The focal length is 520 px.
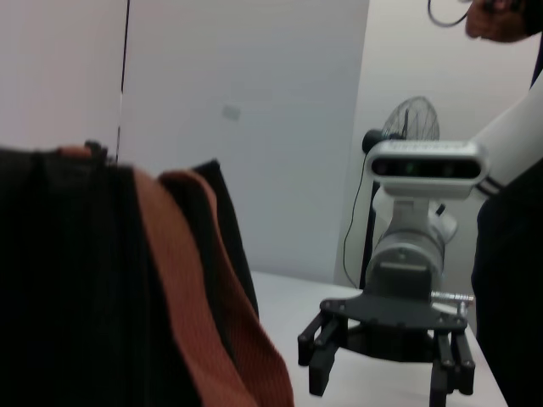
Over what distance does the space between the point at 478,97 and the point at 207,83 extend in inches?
39.20

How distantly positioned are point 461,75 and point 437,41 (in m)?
0.12

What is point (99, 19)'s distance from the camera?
2.610ft

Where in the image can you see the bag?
(69,281)

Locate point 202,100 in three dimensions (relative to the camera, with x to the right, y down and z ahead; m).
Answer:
(-0.104, -0.173, 0.849)

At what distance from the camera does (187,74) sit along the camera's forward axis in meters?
0.85

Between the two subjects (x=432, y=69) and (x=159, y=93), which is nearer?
(x=159, y=93)

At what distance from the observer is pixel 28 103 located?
0.67 meters

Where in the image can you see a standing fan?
(411, 127)

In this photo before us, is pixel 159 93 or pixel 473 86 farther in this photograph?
pixel 473 86

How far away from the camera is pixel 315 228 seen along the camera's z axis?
840mm

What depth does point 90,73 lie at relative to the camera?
0.80m

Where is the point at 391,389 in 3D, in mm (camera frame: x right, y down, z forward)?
(120, 176, 499)

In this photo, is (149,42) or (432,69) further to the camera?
(432,69)

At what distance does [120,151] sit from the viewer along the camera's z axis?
0.89m

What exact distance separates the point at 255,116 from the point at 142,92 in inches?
7.75

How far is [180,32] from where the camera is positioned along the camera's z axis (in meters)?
0.84

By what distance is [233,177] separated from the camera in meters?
0.85

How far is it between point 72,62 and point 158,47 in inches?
6.11
